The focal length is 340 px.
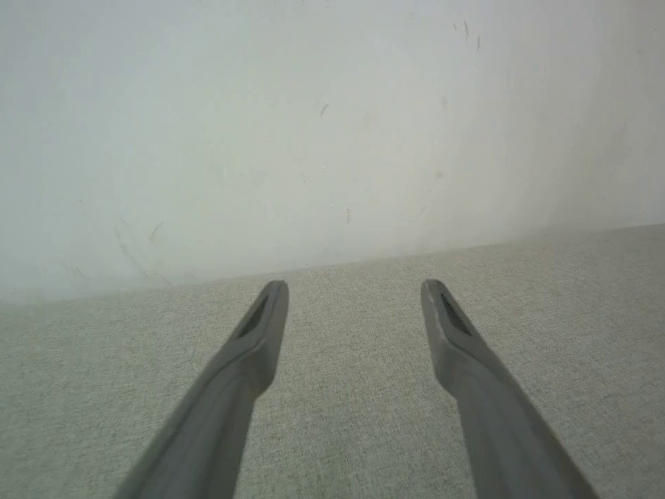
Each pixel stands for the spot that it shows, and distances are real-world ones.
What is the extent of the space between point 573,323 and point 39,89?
0.482 metres

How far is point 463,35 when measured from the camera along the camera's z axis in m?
0.359

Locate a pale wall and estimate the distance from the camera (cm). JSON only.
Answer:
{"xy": [273, 104], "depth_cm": 36.4}

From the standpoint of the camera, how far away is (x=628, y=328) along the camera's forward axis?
0.196m

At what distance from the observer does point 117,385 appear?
20.5cm

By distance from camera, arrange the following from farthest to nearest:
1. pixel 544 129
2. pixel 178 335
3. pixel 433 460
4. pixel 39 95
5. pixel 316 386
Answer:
1. pixel 544 129
2. pixel 39 95
3. pixel 178 335
4. pixel 316 386
5. pixel 433 460

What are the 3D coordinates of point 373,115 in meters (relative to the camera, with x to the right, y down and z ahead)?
(0.046, -0.155, 0.388)

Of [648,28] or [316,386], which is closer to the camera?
[316,386]

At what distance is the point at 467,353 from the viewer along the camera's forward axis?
0.070 metres

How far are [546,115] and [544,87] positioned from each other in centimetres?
3.9

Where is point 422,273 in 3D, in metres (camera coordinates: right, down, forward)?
(0.076, 0.020, 0.283)

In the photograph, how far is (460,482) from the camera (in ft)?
0.453

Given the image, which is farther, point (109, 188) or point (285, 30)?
point (109, 188)

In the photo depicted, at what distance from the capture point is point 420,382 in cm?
18.3

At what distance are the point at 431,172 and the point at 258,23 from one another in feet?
0.846

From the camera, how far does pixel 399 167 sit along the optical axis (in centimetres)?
42.7

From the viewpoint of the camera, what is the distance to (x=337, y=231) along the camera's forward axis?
458 millimetres

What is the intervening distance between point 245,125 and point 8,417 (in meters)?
0.296
